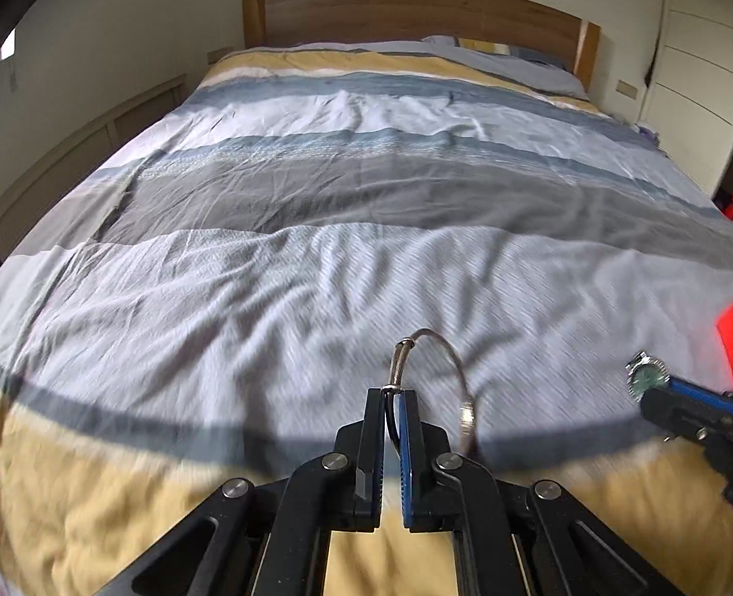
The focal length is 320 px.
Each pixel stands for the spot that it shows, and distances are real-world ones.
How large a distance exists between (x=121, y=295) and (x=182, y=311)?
84 millimetres

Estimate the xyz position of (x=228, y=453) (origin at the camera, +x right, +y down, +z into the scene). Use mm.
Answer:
(-75, 80, 142)

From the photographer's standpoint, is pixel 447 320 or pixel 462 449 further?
pixel 447 320

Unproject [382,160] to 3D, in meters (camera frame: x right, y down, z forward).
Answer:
(0.017, -0.167, 0.361)

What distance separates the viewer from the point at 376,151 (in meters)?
0.38

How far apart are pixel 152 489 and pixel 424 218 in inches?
11.35

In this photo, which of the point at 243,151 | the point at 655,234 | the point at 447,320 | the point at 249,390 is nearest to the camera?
the point at 249,390

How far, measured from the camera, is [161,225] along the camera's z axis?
0.28m

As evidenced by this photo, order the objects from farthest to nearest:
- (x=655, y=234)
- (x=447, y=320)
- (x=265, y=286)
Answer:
(x=655, y=234) → (x=265, y=286) → (x=447, y=320)

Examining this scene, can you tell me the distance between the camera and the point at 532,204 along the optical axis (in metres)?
0.30

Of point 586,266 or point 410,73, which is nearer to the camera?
point 586,266

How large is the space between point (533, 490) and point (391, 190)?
29.4cm

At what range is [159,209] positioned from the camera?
31.0 centimetres

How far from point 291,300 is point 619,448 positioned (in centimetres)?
23.6

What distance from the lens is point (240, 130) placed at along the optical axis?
1.597 ft

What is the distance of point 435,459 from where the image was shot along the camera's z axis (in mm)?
77

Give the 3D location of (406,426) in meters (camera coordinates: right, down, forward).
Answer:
(0.012, 0.040, 0.092)

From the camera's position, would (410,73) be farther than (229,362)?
Yes

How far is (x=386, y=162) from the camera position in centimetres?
35.6

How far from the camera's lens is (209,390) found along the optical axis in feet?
0.54

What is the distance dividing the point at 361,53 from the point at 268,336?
1.27 m

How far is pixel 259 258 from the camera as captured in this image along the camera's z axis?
0.24 metres

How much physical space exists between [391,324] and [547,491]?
0.15 m
